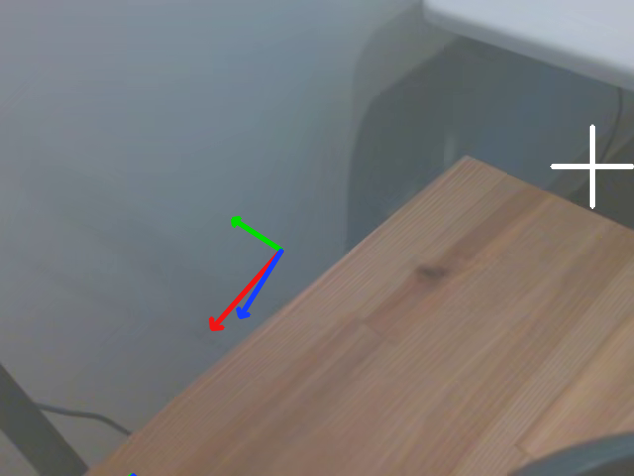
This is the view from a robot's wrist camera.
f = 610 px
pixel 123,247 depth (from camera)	64.1 cm
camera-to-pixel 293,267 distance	85.2 cm
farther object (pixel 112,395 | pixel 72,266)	pixel 112,395
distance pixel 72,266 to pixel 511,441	44.9 cm
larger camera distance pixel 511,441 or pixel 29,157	pixel 29,157
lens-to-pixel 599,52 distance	55.2 cm
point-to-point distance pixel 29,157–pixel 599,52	50.7 cm
